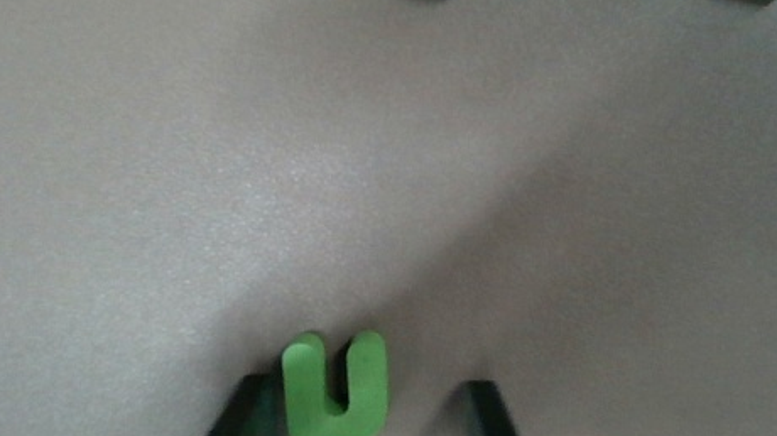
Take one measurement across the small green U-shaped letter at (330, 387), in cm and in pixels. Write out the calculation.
Real span ≈ 2.3 cm
Opposite edges: (284, 387), (387, 387)
Span in the image = 387 − 284 = 103 px
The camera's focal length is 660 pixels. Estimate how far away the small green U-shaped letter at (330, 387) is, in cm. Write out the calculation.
Distance from the camera = focal length × real span ÷ span in the image = 660 × 2.3 ÷ 103 = 14.7 cm
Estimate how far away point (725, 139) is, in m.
0.147
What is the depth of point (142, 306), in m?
0.155
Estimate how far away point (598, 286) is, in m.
0.151
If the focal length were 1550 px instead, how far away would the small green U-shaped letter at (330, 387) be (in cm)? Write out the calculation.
Distance from the camera = focal length × real span ÷ span in the image = 1550 × 2.3 ÷ 103 = 34.6 cm
